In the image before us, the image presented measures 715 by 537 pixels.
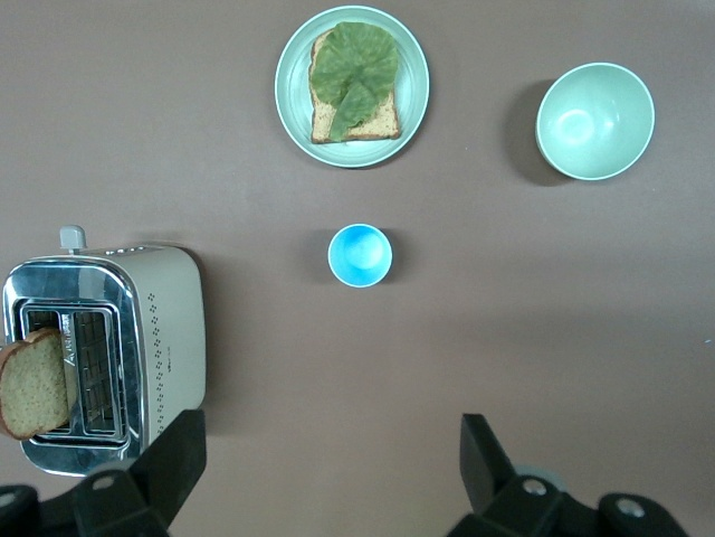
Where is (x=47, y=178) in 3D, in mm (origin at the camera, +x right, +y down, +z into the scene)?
(-454, -137, 621)

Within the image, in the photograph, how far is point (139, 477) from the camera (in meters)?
0.114

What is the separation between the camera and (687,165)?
21.99 inches

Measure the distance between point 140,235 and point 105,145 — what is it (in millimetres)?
133

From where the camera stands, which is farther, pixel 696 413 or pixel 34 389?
pixel 696 413

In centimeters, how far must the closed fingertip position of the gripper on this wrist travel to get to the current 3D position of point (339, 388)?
48.3

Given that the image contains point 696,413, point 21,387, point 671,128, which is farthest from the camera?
point 696,413

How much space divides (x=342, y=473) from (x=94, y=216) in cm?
52.8

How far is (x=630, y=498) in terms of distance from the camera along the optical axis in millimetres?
99

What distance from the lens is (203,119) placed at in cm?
59.4

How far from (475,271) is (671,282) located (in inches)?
10.40

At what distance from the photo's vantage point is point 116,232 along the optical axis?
2.049 feet

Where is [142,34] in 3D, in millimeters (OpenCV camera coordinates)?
(-297, -325, 584)

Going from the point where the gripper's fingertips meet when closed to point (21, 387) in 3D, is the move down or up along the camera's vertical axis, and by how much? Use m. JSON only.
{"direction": "down", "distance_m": 0.054}

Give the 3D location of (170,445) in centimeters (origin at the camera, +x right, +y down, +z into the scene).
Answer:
(-5.6, 5.0, 12.5)

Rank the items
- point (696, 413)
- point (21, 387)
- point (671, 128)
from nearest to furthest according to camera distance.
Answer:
1. point (21, 387)
2. point (671, 128)
3. point (696, 413)

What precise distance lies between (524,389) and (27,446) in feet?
2.044

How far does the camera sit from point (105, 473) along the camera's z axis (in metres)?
0.108

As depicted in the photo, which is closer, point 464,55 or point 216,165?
point 464,55

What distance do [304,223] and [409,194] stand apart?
0.150 meters

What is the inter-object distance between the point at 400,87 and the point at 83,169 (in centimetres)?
46.2

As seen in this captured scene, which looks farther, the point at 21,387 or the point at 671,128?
the point at 671,128

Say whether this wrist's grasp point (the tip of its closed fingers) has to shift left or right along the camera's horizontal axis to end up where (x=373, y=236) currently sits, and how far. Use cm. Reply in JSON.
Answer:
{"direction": "right", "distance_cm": 2.7}

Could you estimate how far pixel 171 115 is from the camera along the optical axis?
1.956 ft

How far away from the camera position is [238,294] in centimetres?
62.6

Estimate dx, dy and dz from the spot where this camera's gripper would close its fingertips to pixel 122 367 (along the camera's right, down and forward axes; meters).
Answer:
(-0.247, 0.039, 0.299)

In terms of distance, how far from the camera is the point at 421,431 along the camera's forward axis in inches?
24.98
